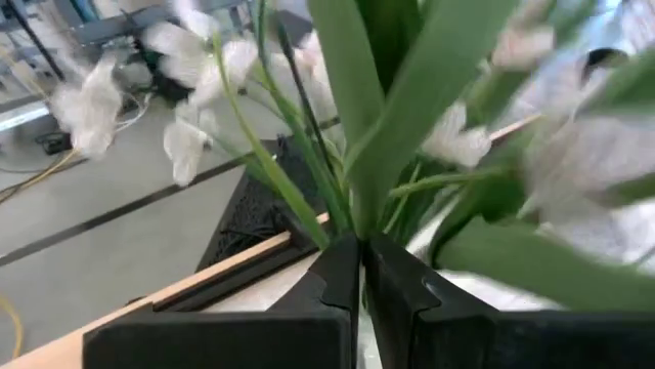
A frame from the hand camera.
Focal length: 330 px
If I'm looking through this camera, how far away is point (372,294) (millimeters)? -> 91 millimeters, roughly.
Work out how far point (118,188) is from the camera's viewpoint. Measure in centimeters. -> Depth: 179.9 centimeters.
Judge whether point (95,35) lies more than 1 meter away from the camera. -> Yes
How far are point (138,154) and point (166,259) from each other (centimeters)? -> They're about 89.5 centimeters apart.
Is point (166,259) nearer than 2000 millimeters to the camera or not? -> Yes
